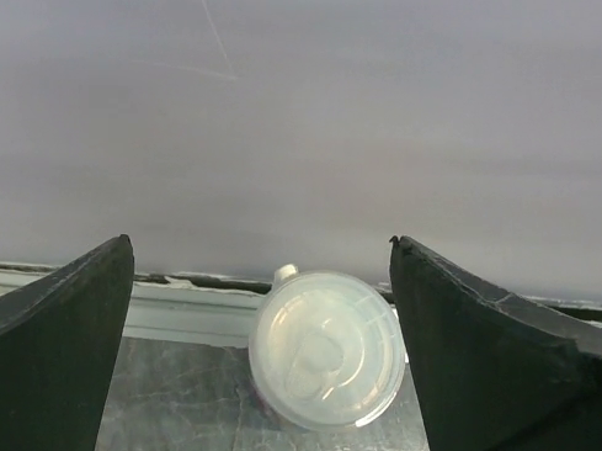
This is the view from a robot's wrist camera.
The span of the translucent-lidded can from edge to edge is 6.3 centimeters.
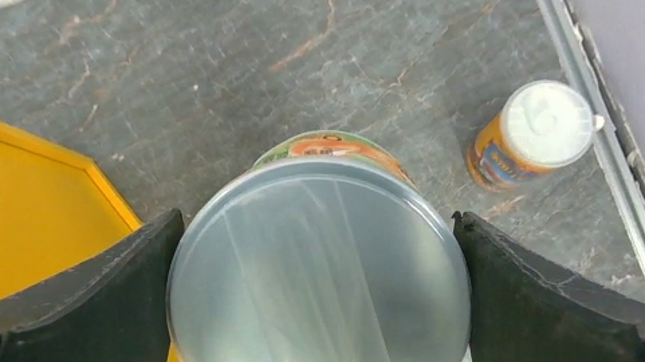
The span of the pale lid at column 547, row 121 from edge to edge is 6.4 centimeters.
